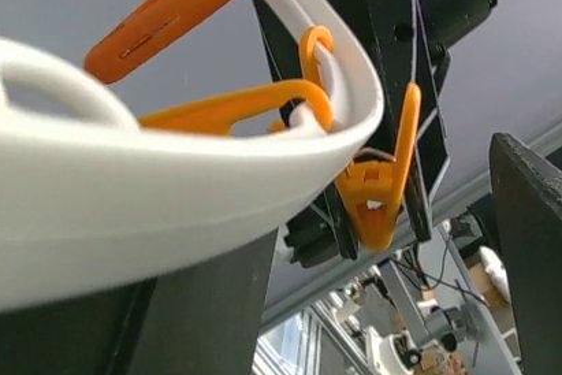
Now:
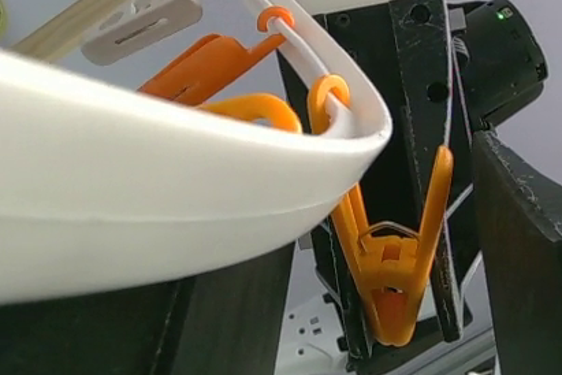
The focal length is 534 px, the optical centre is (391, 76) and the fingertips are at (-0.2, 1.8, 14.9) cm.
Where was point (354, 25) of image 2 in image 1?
out of view
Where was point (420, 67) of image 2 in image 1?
[387, 9]
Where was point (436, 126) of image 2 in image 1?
[404, 64]
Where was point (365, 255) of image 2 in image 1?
[350, 178]
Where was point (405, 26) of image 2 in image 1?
out of view
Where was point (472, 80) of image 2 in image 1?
[431, 14]
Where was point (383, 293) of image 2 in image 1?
[366, 209]
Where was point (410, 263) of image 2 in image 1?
[388, 181]
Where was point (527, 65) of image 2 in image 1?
out of view
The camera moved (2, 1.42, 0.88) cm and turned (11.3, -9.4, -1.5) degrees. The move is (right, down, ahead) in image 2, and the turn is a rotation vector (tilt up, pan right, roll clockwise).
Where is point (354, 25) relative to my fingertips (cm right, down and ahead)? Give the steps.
In image 1: out of view, so can't triangulate
Depth ~ 20.2 cm
Right of the camera = (x - centre x) * depth / focal length = (354 - 391) * 20.2 / 534 = -1.4 cm
Down from the camera = (y - centre y) * depth / focal length = (25 - 76) * 20.2 / 534 = -1.9 cm
Offset = (right, down, depth) - fingertips = (-1.4, -1.9, 20.2) - (-0.2, 1.8, 14.9) = (-1.2, -3.7, 5.3) cm
Between the fingers? no
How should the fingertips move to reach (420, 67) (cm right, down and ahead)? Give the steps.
In image 1: (387, 9)
Lens distortion: small
Without the rotation = (387, 9) rotated by (-11.3, 9.4, 1.5) degrees = (476, 116)
Parallax in x = 476 - 420 = 56 px
Pixels from centre = 476 - 391 = 85 px
Depth = (focal length * move right - pixels from centre * move ahead) / parallax = (534 * 2 - 85 * 0.88) / 56 = (1068 - 74.8) / 56 = 993.2 / 56 = 17.7 cm
Right of the camera = (x - centre x) * depth / focal length = (420 - 391) * 17.7 / 534 = 1.0 cm
Down from the camera = (y - centre y) * depth / focal length = (67 - 76) * 17.7 / 534 = -0.3 cm
Offset = (right, down, depth) - fingertips = (1.0, -0.3, 17.7) - (-0.2, 1.8, 14.9) = (1.2, -2.1, 2.8) cm
Between the fingers? no
